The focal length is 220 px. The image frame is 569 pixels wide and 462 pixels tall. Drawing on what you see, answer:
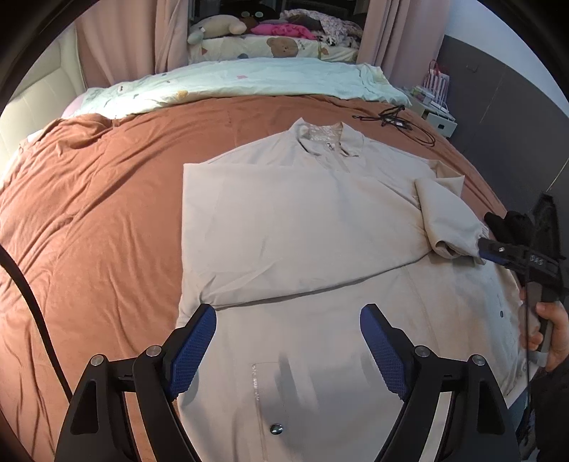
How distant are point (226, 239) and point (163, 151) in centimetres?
31.2

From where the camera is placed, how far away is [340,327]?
0.24m

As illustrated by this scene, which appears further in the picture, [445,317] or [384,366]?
[445,317]

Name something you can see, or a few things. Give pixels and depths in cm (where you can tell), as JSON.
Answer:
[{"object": "beige jacket", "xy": [284, 227], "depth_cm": 31.8}, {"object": "mint duvet", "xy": [231, 81], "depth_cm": 60.2}, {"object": "brown bedsheet", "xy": [89, 213]}]

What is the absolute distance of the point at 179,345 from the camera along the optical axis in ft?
0.24

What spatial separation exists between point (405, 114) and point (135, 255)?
3.309 ft

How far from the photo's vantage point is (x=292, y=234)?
31.3 centimetres

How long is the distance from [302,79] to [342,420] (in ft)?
3.21

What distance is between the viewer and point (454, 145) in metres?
1.18

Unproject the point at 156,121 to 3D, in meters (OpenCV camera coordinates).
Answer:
(-0.393, -0.371, 0.498)

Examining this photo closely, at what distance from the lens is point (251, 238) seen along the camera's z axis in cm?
30.2

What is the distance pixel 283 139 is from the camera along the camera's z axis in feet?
1.44

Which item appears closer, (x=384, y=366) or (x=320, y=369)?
(x=384, y=366)

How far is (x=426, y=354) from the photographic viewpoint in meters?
0.06

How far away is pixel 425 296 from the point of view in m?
0.27

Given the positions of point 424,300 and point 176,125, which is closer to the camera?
point 424,300

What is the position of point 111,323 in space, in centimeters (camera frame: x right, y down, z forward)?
(-23.5, 10.8, 20.9)

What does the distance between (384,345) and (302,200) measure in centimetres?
29.6
